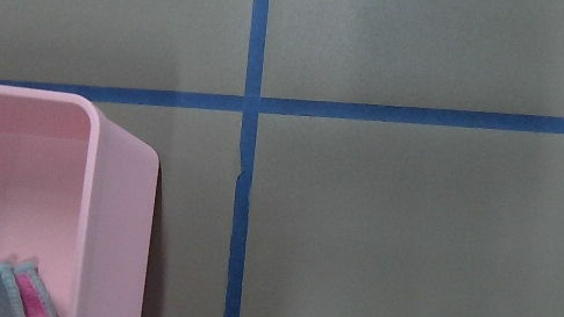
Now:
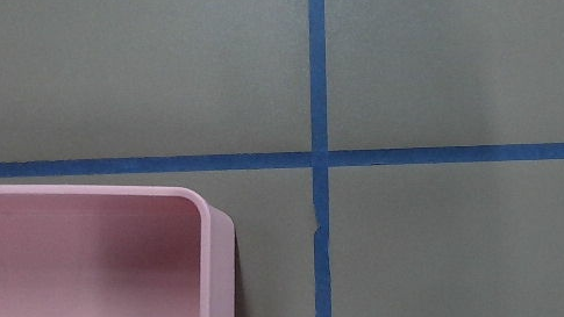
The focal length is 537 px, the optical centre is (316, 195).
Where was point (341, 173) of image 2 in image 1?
[269, 120]
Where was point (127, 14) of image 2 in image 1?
out of view
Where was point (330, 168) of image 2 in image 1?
[260, 115]
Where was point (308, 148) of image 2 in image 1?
[242, 92]
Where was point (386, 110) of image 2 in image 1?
[323, 63]
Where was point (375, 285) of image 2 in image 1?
[290, 235]
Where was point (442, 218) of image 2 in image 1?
[365, 176]
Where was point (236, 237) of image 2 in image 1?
[160, 172]
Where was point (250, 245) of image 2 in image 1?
[173, 182]
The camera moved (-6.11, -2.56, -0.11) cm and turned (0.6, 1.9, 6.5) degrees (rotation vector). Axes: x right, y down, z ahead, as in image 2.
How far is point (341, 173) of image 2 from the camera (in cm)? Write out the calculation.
Match in image 1: (269, 120)
Lens distortion: small
Corrected for the turn = (269, 120) rotated by (-0.6, -1.9, -6.5) degrees = (243, 132)
Parallax in x = 243 − 341 = -98 px
Pixels from centre = 243 − 316 = -73 px
Depth = (focal length × move right − pixels from centre × move ahead) ÷ parallax = (537 × (-6.11) − (-73) × (-0.11)) ÷ (-98) = (-3281.07 − 8.03) ÷ (-98) = -3289.1 ÷ (-98) = 33.6 cm
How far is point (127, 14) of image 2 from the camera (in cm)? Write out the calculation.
Match in image 1: out of view, so can't triangulate
Estimated depth ≈ 35.0 cm
